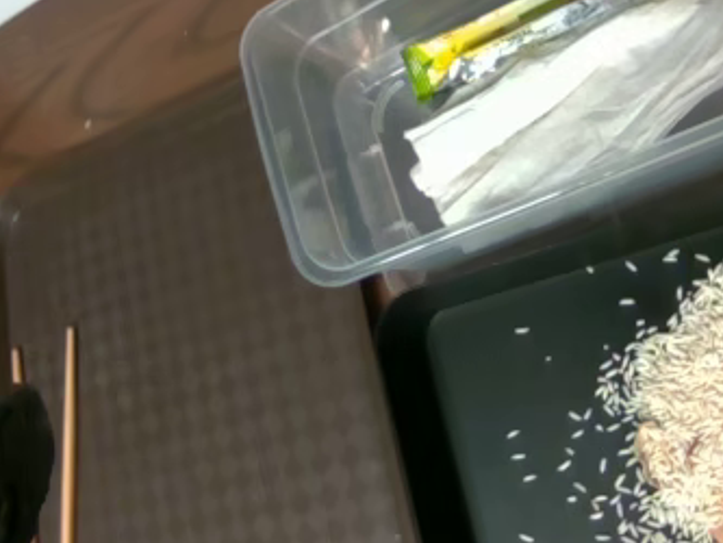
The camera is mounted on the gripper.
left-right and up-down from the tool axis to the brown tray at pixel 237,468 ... Left by 88 mm, then down by 237 mm
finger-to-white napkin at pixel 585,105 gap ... 275 mm
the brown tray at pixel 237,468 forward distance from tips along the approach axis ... 226 mm
